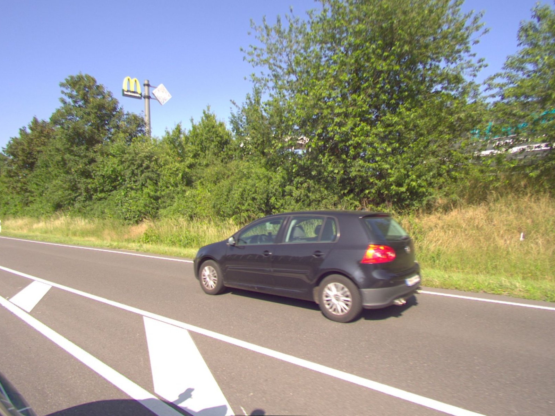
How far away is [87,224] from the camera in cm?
2402

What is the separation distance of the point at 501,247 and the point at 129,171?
2034 cm

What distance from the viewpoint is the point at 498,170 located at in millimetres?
10431

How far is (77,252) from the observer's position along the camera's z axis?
13356 millimetres

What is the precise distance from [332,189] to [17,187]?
116 ft

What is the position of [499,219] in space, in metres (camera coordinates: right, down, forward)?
(6.20, 0.31, 9.80)

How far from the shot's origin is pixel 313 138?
47.6 feet

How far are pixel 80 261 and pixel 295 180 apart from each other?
7.90 metres

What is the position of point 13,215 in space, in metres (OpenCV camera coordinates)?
(-29.80, 0.86, 38.47)

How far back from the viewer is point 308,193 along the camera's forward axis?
537 inches

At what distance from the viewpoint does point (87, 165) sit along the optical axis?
24632mm

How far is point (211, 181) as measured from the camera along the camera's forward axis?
60.6 ft

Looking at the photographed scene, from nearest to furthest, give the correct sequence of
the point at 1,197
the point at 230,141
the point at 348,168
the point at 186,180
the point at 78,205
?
the point at 348,168, the point at 186,180, the point at 230,141, the point at 78,205, the point at 1,197

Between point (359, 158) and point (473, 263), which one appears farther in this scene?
point (359, 158)

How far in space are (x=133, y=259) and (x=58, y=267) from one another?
7.07 ft

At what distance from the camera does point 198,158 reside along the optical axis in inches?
806

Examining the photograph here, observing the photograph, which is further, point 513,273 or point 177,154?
point 177,154

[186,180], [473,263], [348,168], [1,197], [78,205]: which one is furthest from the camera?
[1,197]

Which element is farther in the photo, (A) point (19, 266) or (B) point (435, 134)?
(B) point (435, 134)

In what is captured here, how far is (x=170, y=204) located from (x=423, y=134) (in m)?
13.6

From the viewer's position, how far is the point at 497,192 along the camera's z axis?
11.5 m

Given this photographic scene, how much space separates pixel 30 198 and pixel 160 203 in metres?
23.2

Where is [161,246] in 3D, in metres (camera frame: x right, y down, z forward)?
(-5.21, 1.68, 15.44)
